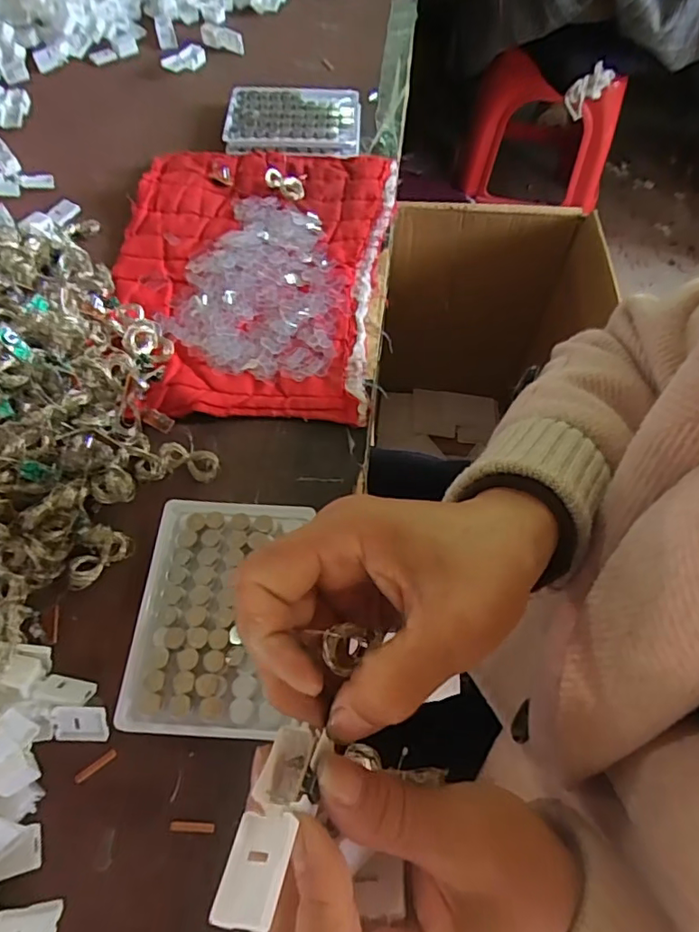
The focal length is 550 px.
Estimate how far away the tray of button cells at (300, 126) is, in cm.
54.9
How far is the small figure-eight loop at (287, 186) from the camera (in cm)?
49.9
